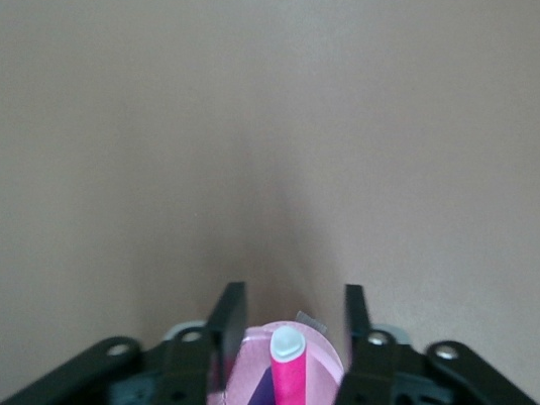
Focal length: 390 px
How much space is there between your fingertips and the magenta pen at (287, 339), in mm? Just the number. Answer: 13
